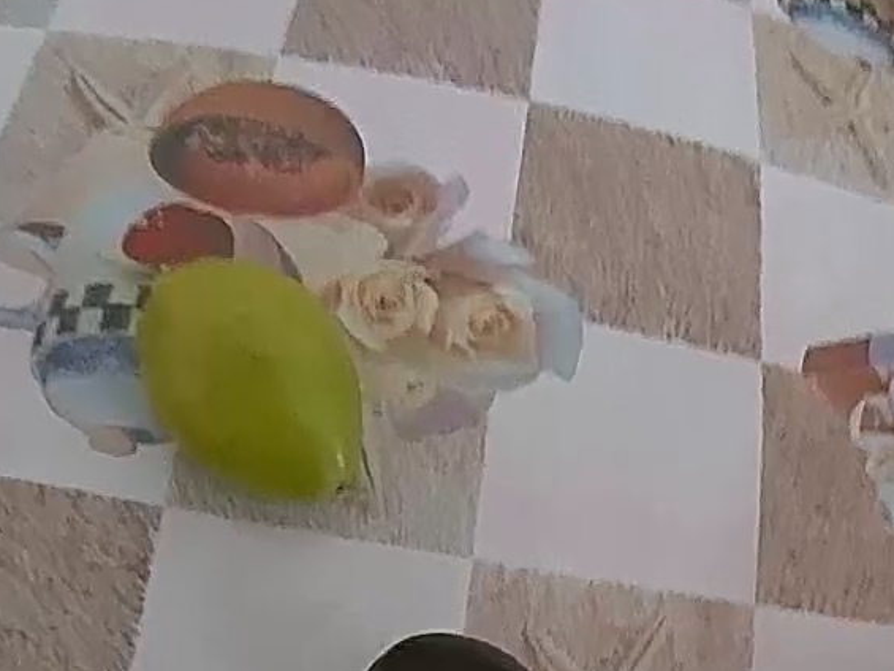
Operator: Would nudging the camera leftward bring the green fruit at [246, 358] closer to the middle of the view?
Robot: yes
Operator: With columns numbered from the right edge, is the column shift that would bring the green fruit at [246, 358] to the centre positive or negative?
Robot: negative
